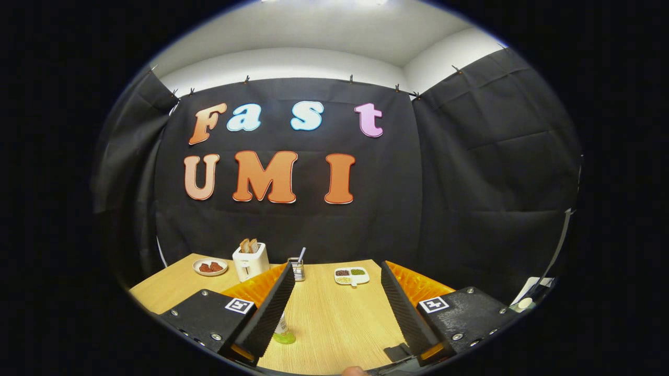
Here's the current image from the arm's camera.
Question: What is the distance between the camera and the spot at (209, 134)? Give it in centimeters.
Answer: Close to 81.0 centimeters.

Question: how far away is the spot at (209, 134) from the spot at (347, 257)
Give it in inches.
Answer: Straight line: 48.5 inches.

